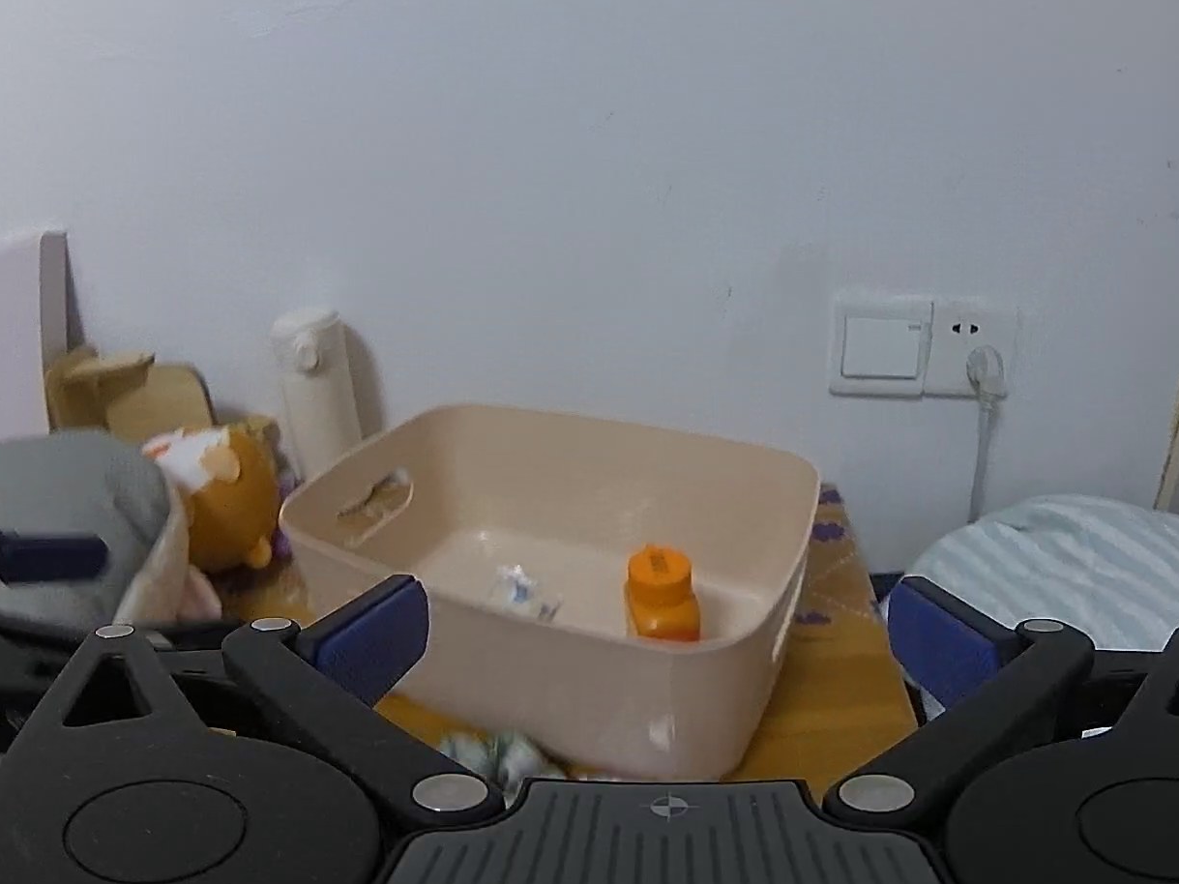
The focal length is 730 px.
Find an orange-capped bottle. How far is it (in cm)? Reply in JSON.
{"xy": [659, 590], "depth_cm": 39.9}
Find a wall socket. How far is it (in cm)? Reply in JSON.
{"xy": [959, 324], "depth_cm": 60.1}
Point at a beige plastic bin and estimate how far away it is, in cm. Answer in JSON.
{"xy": [459, 494], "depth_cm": 55.7}
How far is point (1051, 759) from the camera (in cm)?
5.8
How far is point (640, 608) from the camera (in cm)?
40.6
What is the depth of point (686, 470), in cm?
49.4
